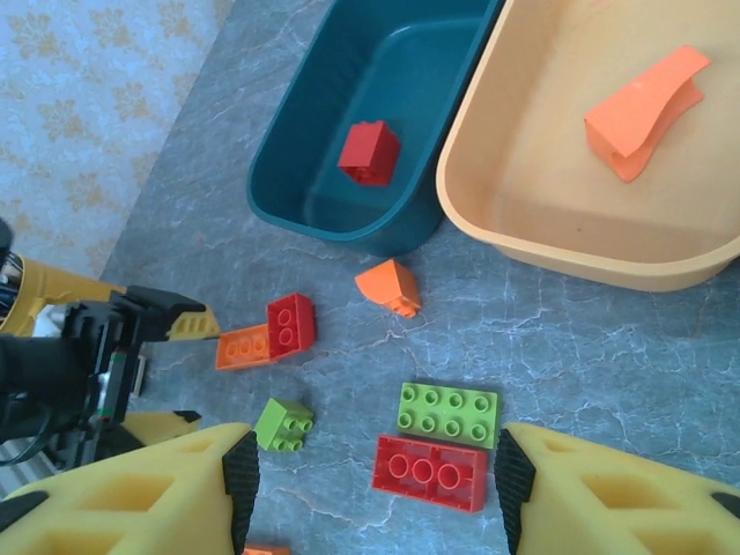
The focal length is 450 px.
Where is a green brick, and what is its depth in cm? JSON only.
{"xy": [450, 412], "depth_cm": 27.5}
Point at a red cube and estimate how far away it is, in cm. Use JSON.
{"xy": [370, 154], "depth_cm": 34.9}
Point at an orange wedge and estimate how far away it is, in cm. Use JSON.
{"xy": [642, 110], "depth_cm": 24.7}
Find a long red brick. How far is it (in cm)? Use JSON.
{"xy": [428, 472], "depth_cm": 26.3}
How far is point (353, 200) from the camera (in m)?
0.385
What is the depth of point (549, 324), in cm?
27.1
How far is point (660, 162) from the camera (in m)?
0.266
